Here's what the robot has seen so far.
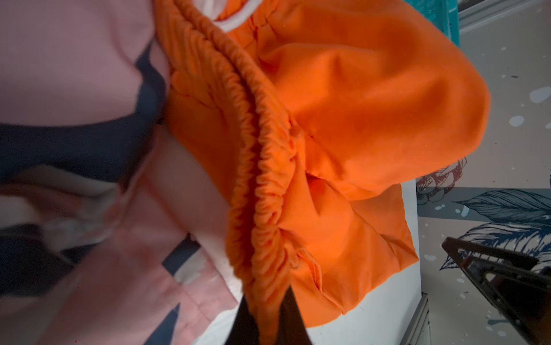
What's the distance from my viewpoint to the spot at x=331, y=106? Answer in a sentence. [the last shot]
Measured from the camera, the spot at x=331, y=106 is 12.4 cm away.

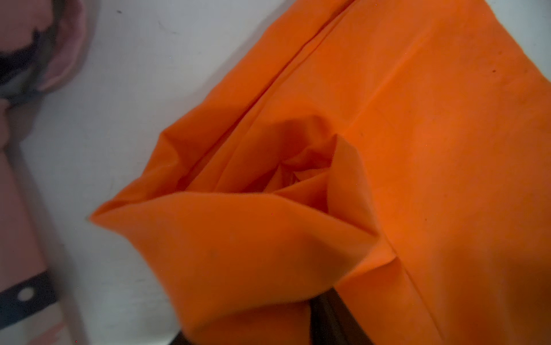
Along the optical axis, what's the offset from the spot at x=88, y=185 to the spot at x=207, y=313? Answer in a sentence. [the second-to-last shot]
Subtracting the depth of the spot at x=88, y=185 from that of the spot at x=207, y=313 gives 4.3 cm.

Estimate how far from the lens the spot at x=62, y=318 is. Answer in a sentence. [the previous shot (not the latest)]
The distance between the lens and the spot at x=62, y=318 is 7.7 cm.

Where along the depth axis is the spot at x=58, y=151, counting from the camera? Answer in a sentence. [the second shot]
The distance from the camera to the spot at x=58, y=151 is 7.8 cm.

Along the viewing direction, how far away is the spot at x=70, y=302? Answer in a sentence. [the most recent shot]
The camera is separated from the spot at x=70, y=302 by 8.1 cm.

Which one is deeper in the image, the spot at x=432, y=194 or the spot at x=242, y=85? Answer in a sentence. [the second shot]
Of the spot at x=242, y=85 and the spot at x=432, y=194, the more remote from the camera is the spot at x=432, y=194.

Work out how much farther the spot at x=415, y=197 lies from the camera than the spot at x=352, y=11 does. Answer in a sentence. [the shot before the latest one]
The camera's distance to the spot at x=415, y=197 is greater than its distance to the spot at x=352, y=11 by 41.5 cm.

